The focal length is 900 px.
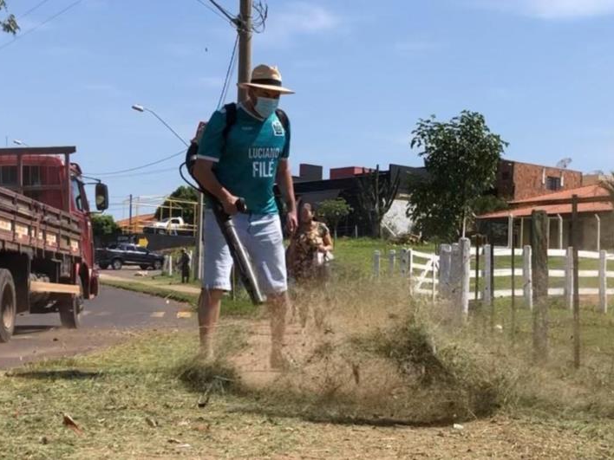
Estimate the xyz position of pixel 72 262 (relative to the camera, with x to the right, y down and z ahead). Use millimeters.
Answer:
(-3540, 497, 13602)

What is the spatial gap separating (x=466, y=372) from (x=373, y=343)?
1.63 ft

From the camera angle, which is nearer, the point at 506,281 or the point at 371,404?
the point at 371,404

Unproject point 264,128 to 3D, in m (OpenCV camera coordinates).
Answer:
(-0.26, -0.61, 5.47)

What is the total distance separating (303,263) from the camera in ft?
32.7

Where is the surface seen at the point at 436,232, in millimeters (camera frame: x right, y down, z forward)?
(3093, 62, 21545)

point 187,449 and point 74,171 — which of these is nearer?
point 187,449

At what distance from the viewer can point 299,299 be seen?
17.8 feet

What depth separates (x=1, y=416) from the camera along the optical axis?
4263 millimetres

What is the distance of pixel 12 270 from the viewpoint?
11102 mm

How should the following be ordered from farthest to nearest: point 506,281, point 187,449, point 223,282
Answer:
point 506,281 > point 223,282 > point 187,449

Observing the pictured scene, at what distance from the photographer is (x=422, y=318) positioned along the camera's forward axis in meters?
4.59

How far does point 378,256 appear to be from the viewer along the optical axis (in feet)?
42.7

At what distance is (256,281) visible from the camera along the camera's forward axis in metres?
5.33

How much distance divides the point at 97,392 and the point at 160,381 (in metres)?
0.45

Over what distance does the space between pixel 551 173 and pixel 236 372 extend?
187 feet

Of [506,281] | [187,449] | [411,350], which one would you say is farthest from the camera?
[506,281]

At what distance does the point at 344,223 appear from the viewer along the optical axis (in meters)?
58.1

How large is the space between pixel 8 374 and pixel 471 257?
26.8ft

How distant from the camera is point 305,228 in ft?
34.2

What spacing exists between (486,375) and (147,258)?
53833mm

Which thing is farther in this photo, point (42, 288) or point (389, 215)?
point (389, 215)

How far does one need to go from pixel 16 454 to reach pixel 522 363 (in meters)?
2.70
